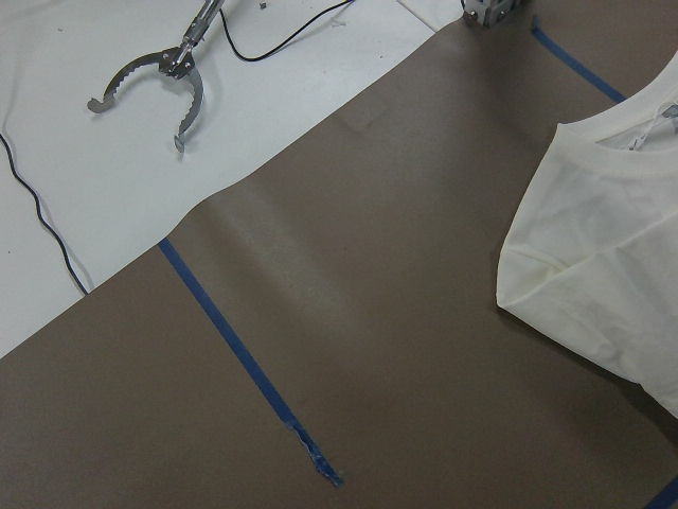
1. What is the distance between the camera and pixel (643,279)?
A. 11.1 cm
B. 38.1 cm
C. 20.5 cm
B. 38.1 cm
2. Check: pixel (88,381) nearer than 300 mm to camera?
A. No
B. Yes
A. No
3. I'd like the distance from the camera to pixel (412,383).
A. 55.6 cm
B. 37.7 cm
B. 37.7 cm
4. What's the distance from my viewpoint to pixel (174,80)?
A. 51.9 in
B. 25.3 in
B. 25.3 in
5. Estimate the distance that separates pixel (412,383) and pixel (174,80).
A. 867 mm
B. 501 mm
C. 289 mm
B. 501 mm
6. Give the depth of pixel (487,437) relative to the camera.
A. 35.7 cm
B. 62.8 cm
A. 35.7 cm
